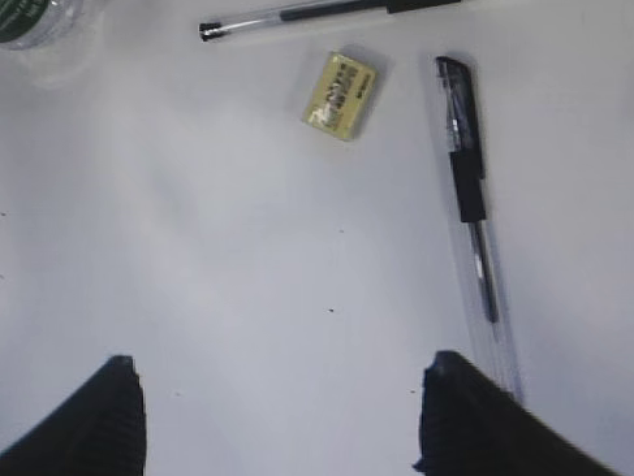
(1) How far back from the lens is pixel (619, 406)?
Solution: 27.1 cm
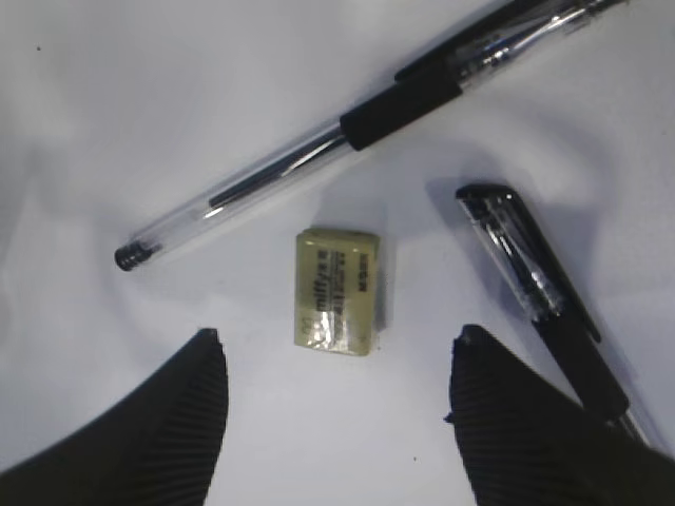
(2) How far back from the lens is pixel (47, 190)?
Solution: 16.9 cm
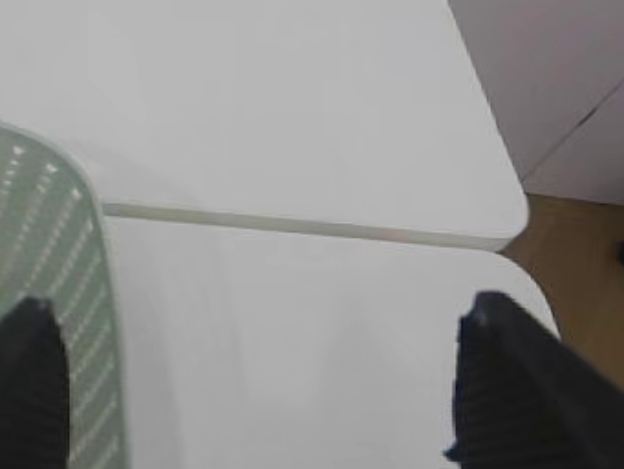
(3) How far back from the lens is pixel (423, 163)?
Solution: 47.9 cm
